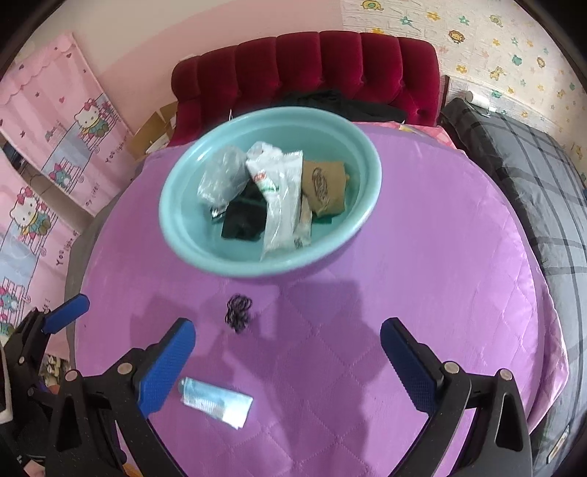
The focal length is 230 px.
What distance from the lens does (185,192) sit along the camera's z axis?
28.1 cm

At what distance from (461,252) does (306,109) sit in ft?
0.979

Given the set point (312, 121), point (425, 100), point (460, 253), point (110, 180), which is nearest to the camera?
point (460, 253)

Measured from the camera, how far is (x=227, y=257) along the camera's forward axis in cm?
29.5

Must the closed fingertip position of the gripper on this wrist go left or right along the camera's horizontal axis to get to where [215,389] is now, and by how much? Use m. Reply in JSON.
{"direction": "left", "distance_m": 0.082}

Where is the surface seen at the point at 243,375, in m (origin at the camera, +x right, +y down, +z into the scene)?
(-0.054, 0.142, 0.234)

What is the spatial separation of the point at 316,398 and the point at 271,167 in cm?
27.5

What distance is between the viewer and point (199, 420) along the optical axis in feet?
0.696

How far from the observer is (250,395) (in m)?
0.222

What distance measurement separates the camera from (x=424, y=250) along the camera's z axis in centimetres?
25.4

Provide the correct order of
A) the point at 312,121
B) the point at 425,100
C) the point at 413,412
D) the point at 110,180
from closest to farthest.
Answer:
the point at 413,412, the point at 312,121, the point at 425,100, the point at 110,180

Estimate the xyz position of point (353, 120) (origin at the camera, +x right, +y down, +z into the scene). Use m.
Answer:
(0.235, -0.489, 0.696)

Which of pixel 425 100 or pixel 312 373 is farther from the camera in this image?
pixel 425 100

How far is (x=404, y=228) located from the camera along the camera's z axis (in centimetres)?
27.4

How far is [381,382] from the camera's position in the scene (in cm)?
20.1

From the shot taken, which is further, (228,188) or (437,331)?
(228,188)

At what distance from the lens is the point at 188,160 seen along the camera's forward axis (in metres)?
0.285

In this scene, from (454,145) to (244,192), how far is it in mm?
455

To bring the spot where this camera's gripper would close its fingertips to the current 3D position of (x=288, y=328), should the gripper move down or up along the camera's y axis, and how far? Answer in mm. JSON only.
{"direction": "down", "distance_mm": 49}

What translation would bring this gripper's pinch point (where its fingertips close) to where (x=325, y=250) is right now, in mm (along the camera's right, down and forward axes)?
(28, -39, 53)

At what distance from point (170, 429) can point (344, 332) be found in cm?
27.5

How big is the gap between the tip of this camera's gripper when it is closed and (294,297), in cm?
13.8

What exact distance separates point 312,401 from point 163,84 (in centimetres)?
150.6

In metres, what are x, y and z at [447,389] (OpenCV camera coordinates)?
(0.054, 0.046, 0.053)

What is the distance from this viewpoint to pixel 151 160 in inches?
17.33

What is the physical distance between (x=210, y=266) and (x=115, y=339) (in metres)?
0.268

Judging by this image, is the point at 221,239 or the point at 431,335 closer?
the point at 431,335
